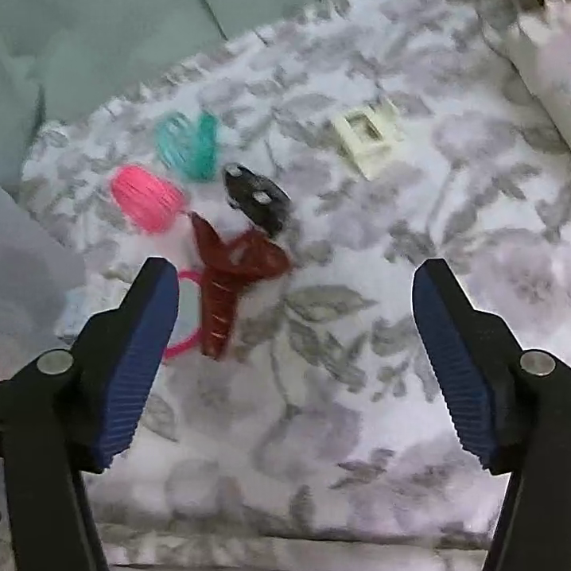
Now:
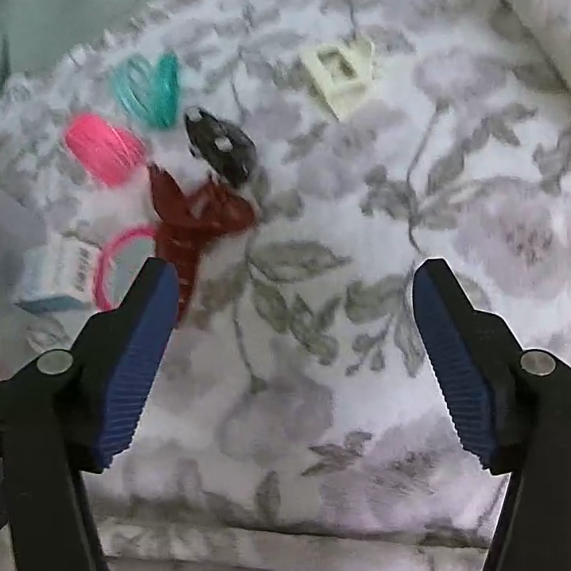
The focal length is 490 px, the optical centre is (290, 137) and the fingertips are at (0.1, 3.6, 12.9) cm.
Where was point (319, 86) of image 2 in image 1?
[347, 146]
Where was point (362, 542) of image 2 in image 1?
[385, 546]
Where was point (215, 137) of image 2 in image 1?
[253, 191]
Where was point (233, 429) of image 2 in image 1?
[269, 451]
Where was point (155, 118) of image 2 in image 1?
[194, 171]
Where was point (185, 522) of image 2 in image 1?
[223, 532]
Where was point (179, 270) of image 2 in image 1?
[216, 308]
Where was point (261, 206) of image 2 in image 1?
[295, 253]
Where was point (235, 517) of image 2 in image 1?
[272, 527]
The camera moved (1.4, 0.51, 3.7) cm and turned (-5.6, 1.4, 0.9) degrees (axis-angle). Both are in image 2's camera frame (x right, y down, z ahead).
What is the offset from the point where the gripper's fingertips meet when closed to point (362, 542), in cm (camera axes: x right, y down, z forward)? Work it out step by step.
Match in image 1: (385, 546)
Lens distortion: too large to triangulate
Depth: about 15.7 cm
Right of the camera: about 3.1 cm
Down from the camera: about 17.7 cm
Offset = (right, down, depth) - fingertips = (3.1, 17.7, 15.7) - (0.1, 3.6, 12.9) = (3.0, 14.1, 2.8) cm
Would closing now pinch that exact spot? no
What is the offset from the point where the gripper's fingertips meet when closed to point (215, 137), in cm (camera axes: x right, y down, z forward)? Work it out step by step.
Match in image 1: (253, 191)
Lens distortion: small
Without the rotation = (253, 191) rotated by (5.6, -1.4, -0.9) degrees = (242, 144)
Parallax in x = 242 - 215 = 27 px
Pixels from centre = 242 - 290 = -48 px
Depth = (focal length * move right - pixels from centre * move ahead) / parallax = (490 * 1.4 - (-48) * 3.7) / 27 = (686 - (-177.6)) / 27 = 863.6 / 27 = 32.0 cm
Right of the camera = (x - centre x) * depth / focal length = (215 - 290) * 32.0 / 490 = -4.9 cm
Down from the camera = (y - centre y) * depth / focal length = (137 - 137) * 32.0 / 490 = 0.0 cm
Offset = (right, down, depth) - fingertips = (-4.9, 0.0, 32.0) - (0.1, 3.6, 12.9) = (-5.0, -3.6, 19.1) cm
Would closing now pinch that exact spot? no
